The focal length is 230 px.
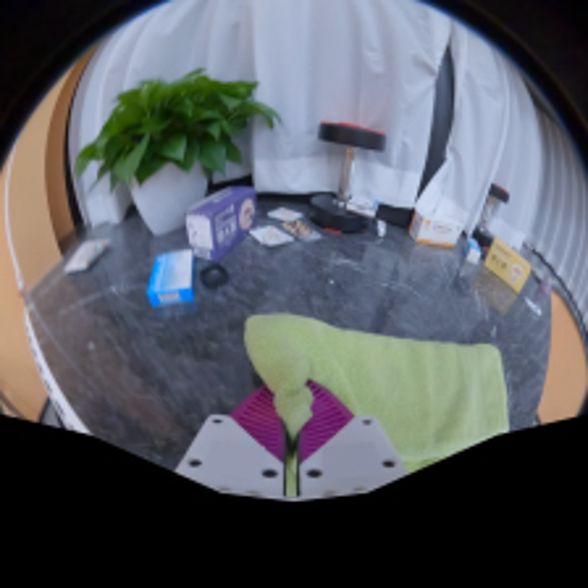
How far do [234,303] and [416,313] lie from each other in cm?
29.0

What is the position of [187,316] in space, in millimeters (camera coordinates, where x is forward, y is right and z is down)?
(302, -152, 33)

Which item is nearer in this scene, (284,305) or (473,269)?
(284,305)

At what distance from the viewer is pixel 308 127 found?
47.5 centimetres

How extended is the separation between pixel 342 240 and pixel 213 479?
0.506 m

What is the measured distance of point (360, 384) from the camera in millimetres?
208

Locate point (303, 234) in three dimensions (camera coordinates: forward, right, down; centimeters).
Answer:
(50.6, 2.0, -13.1)

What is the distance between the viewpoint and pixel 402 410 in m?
0.192

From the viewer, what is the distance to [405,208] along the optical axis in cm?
56.6

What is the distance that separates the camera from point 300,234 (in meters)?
0.505

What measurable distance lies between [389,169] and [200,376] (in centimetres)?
62.8

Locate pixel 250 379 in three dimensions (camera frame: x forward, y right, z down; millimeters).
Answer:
(243, -49, 97)

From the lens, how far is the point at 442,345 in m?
0.266

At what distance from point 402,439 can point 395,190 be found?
58.9cm

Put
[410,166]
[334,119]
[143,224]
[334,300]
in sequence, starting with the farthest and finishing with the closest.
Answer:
[143,224] > [410,166] > [334,119] > [334,300]

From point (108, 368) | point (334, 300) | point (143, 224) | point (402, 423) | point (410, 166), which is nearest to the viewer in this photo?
point (402, 423)

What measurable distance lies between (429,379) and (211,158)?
504 millimetres

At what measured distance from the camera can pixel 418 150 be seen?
17.74 inches

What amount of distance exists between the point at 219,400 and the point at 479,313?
0.488 metres

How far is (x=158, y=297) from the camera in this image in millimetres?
303

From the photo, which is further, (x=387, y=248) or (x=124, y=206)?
(x=124, y=206)

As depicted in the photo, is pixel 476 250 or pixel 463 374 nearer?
pixel 463 374

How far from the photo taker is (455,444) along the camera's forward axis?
0.153 m
